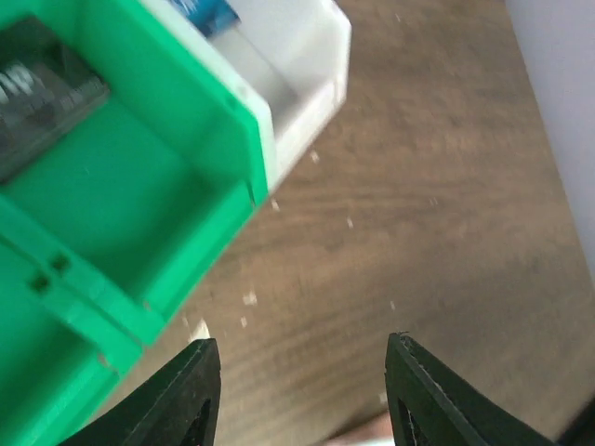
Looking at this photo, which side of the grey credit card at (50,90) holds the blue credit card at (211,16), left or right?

right

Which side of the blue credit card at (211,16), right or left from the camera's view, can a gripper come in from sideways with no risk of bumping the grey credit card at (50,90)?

right

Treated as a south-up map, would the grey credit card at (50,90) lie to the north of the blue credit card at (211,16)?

yes

